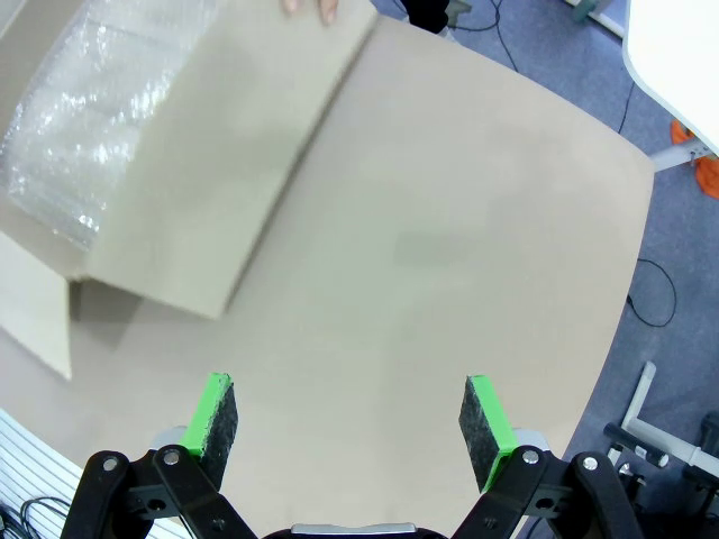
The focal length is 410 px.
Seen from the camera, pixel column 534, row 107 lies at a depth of 15.0 inches.
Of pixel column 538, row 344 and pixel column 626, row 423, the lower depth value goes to pixel column 538, row 344.
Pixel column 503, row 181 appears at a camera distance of 14.9 inches.
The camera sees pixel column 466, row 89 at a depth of 14.9 inches.
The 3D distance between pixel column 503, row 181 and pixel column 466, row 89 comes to 4.1 inches.
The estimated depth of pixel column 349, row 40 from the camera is 13.8 inches.
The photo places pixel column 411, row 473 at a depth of 14.7 inches.
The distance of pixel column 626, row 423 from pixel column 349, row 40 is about 64.0 inches.
